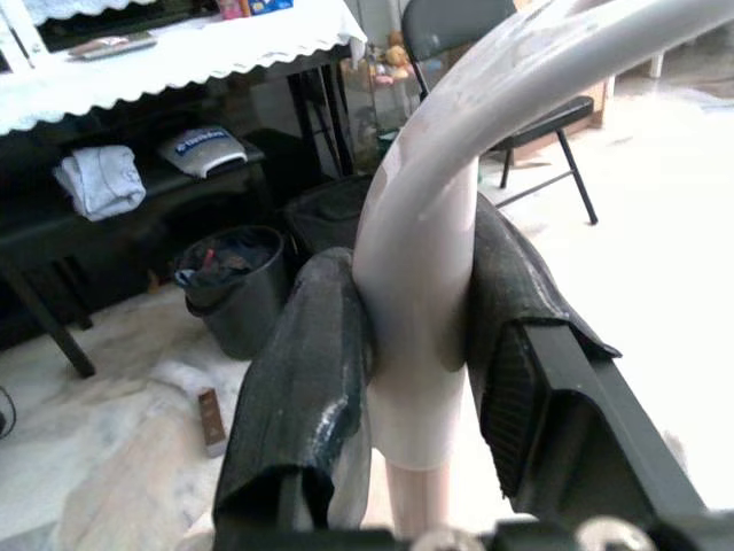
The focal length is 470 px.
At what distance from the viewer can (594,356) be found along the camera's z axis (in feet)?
0.211

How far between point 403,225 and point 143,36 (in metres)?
1.223

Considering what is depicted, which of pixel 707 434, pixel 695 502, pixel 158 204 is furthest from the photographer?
pixel 158 204

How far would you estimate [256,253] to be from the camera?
114.7cm

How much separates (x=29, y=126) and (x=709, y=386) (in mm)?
1517

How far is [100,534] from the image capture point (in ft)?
2.913

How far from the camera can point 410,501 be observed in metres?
0.116

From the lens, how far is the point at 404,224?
2.58 inches

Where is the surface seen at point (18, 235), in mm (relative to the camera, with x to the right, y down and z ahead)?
(-782, -71, 1017)

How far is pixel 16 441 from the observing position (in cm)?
111.0

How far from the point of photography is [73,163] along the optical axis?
3.520 ft

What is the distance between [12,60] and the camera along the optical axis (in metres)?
1.029

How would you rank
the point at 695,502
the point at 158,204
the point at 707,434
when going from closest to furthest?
1. the point at 695,502
2. the point at 707,434
3. the point at 158,204

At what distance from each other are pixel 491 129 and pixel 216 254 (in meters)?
1.145

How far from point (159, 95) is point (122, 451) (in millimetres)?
825

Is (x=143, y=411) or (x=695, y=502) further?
(x=143, y=411)

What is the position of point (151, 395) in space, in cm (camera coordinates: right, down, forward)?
(-55.2, 32.2, 115.8)

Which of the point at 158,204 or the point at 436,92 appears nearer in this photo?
the point at 436,92

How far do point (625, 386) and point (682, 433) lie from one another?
1.010 m

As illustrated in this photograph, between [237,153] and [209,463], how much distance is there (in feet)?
2.369

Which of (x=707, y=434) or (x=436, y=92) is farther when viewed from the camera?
(x=707, y=434)

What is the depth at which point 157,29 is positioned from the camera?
123.8cm

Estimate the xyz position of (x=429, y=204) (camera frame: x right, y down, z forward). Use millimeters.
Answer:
(8, -9, 63)
